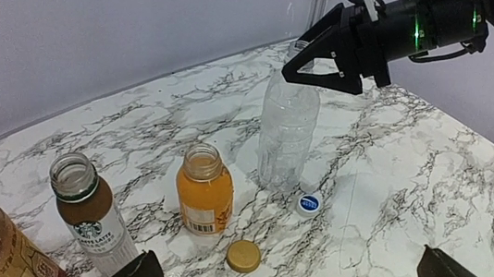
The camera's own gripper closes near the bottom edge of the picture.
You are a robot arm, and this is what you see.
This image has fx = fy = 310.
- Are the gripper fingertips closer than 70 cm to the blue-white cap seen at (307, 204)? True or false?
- true
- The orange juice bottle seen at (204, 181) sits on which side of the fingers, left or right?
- left
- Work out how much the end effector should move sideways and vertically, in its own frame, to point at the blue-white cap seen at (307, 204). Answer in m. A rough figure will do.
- right: 0.02 m, down: 0.19 m
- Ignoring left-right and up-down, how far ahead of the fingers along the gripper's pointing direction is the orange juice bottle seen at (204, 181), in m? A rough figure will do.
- 0.18 m
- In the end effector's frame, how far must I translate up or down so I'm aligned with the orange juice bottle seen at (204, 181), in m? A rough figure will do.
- down: 0.10 m
